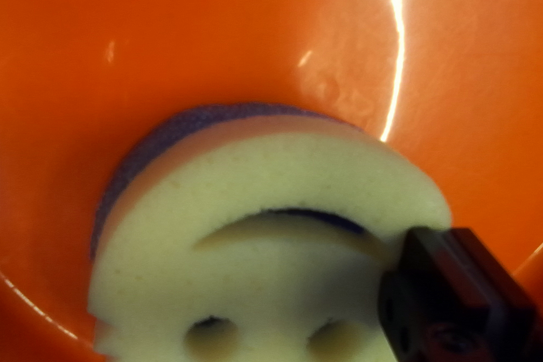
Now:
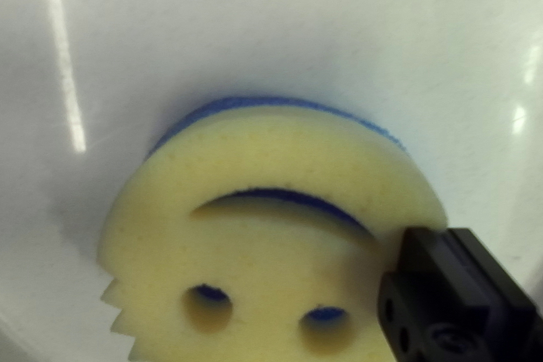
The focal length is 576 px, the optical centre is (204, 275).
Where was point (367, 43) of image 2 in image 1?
out of view
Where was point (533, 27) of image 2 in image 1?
out of view
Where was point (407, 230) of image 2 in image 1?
on the gripper
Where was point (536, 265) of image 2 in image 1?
out of view
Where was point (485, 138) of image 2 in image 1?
out of view
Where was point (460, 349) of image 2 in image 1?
on the gripper
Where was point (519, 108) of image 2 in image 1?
out of view
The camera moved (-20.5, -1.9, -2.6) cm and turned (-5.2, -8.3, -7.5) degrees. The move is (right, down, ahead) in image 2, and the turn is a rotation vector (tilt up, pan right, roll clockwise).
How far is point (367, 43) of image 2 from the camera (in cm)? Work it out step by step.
Match in image 1: out of view, so can't triangulate
Estimated depth ≈ 16.9 cm
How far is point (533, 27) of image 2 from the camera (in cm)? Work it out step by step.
Match in image 1: out of view, so can't triangulate
Estimated depth ≈ 16.5 cm
